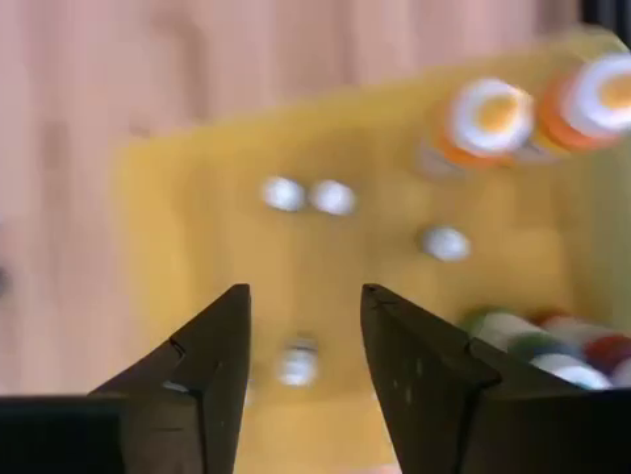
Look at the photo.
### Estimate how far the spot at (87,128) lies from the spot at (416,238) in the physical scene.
~23.3 centimetres.

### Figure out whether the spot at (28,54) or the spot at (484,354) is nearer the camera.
The spot at (484,354).

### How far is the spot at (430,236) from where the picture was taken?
~25.0 centimetres.

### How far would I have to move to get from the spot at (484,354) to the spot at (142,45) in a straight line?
~29.1 centimetres.

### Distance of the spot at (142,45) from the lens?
~27.7 centimetres.

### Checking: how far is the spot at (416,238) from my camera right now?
~27.7 centimetres.

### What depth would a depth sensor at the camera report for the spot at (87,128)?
~28.0 centimetres.

